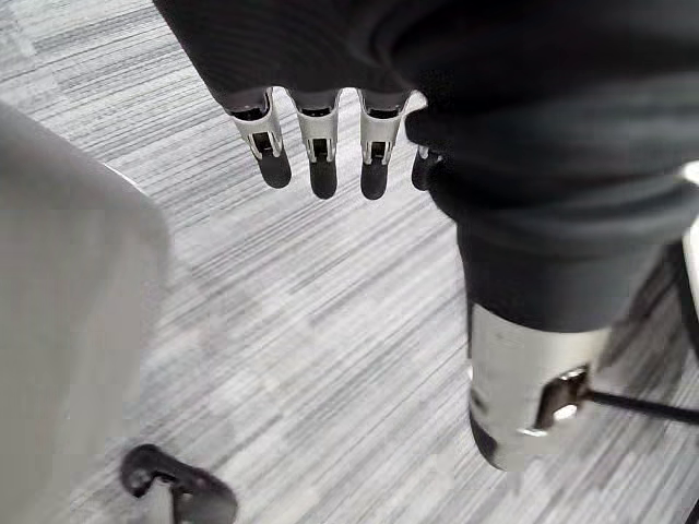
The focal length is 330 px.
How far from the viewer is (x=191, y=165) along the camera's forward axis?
1.761 feet

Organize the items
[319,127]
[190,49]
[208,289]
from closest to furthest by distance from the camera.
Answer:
1. [190,49]
2. [319,127]
3. [208,289]

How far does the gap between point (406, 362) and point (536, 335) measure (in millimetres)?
626

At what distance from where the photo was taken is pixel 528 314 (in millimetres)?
74

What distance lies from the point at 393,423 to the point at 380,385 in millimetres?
80

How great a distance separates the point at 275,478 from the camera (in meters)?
0.570

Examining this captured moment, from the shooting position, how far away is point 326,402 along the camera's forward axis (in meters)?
0.609

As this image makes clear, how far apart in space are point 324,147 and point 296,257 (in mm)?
442

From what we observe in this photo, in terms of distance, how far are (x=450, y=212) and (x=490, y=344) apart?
36 millimetres

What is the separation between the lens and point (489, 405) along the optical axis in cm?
9.7

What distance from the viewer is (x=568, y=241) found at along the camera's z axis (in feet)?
0.202

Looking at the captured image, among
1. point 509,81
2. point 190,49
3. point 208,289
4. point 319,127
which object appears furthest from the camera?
point 208,289

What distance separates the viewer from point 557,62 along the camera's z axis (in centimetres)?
4.9

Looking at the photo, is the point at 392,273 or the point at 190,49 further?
the point at 392,273

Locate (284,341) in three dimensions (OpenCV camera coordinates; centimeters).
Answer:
(-13.3, 12.5, 58.6)

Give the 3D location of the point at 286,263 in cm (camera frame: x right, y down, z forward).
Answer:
(-13.0, -1.3, 59.0)

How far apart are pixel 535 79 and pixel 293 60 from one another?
0.181ft

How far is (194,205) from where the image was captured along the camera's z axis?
1.755 feet

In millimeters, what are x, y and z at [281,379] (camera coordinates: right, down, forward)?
(-138, 191, 582)

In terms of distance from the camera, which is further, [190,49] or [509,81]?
[190,49]

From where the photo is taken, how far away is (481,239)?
0.231 feet

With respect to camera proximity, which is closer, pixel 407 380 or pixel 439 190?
pixel 439 190

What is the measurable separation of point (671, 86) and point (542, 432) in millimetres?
85
